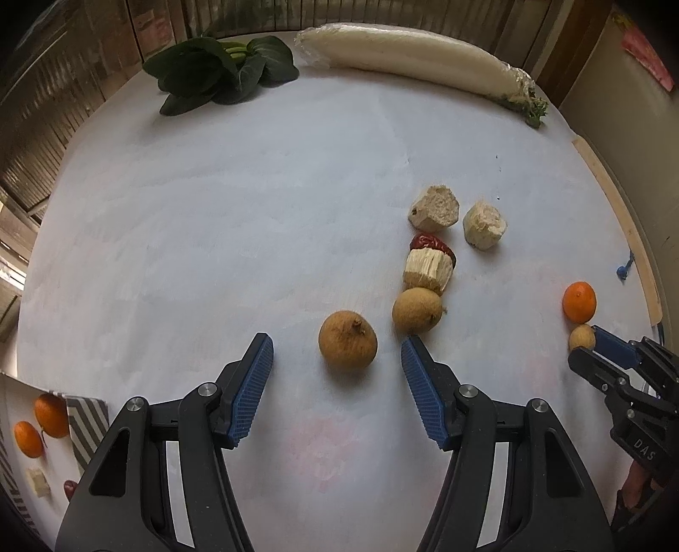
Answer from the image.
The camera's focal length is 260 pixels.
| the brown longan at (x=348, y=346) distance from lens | 10.8 centimetres |
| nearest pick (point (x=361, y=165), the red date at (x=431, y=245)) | the red date at (x=431, y=245) |
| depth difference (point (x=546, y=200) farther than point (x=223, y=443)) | 12.3 centimetres |
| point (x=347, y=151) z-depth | 18.0 centimetres |
